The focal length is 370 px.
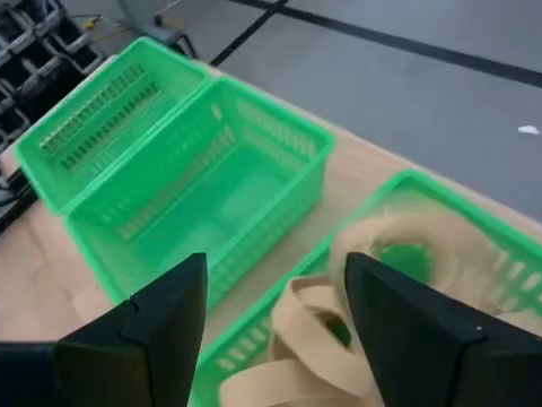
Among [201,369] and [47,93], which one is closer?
[201,369]

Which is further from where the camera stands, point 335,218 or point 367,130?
point 367,130

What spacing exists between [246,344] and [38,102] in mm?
2259

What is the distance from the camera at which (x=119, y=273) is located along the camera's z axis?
22.4 centimetres

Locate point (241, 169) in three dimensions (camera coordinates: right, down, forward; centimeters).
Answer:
(-2.4, -2.7, 28.9)

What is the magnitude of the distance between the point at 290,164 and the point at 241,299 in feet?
0.32

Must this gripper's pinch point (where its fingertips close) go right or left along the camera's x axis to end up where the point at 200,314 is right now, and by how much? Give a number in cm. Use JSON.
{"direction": "left", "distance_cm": 2.0}

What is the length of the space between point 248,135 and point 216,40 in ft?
6.49

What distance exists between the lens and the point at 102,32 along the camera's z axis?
2.33m

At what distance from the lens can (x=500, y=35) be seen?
1.50 meters

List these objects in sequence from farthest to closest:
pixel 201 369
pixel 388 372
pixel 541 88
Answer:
pixel 541 88
pixel 201 369
pixel 388 372

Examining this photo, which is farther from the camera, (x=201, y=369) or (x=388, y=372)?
(x=201, y=369)

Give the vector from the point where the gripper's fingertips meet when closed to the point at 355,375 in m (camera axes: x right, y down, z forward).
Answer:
(0.031, 0.048, 0.033)

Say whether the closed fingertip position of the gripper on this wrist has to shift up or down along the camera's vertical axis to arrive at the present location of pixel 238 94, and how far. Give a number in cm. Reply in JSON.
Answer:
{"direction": "up", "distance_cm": 9.3}

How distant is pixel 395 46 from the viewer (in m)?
1.62

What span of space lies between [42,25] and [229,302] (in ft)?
6.99

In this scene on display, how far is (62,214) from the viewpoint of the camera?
0.23 metres

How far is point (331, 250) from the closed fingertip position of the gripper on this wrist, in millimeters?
79

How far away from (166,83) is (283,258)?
0.20 metres

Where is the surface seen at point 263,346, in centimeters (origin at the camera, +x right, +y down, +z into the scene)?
(-0.4, 7.2, 18.3)

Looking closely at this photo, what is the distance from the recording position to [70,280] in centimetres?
46.1

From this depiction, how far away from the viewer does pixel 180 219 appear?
11.10 inches

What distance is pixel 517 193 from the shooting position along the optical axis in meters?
1.18

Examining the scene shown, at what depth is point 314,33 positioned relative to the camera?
1819 mm

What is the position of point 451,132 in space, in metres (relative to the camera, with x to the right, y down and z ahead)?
(0.638, -0.251, 1.348)

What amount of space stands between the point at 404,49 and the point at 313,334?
1.71 meters

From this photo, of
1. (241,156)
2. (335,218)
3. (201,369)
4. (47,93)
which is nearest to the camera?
(201,369)
